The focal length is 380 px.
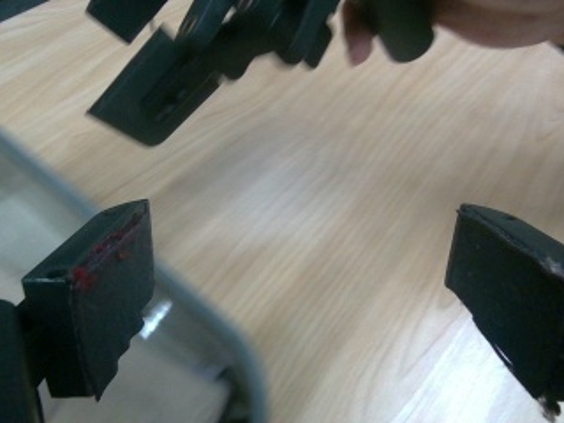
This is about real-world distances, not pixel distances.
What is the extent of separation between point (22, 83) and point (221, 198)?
0.218 m

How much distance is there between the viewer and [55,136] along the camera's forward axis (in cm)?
29.3

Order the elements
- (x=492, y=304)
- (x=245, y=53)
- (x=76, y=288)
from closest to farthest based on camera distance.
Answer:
(x=76, y=288), (x=492, y=304), (x=245, y=53)

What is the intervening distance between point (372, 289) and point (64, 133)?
261 millimetres

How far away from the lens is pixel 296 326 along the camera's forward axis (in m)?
0.225

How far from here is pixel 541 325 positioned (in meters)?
0.073

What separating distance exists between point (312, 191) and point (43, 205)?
0.603ft

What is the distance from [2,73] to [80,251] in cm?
36.3

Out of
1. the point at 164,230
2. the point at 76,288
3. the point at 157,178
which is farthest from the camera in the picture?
the point at 157,178

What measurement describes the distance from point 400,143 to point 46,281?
29.2 cm

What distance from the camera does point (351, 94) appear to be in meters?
0.339

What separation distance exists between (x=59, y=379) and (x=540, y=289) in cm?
8.8

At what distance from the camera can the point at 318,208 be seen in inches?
10.69

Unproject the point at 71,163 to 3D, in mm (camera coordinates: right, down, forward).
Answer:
(-158, -36, 280)

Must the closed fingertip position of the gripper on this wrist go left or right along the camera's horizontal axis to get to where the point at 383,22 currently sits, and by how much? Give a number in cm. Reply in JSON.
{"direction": "right", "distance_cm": 3.7}

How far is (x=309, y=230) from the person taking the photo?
0.858 ft

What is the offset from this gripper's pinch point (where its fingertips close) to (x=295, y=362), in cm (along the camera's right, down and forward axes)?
(0.2, 7.7, 10.0)

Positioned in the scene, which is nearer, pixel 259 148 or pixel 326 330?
pixel 326 330

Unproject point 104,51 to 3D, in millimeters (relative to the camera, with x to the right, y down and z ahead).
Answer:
(-168, -151, 354)

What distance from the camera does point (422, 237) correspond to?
26.4 centimetres

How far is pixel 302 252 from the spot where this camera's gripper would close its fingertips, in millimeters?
140

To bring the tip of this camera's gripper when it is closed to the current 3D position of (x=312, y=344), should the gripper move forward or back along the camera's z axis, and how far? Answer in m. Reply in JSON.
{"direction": "forward", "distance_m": 0.106}

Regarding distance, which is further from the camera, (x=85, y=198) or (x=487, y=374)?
(x=85, y=198)

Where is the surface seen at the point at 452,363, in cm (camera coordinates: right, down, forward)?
(9.6, 8.6, 21.9)

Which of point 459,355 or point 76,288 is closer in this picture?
point 76,288

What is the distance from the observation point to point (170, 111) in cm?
12.3

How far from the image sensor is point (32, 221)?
247 millimetres
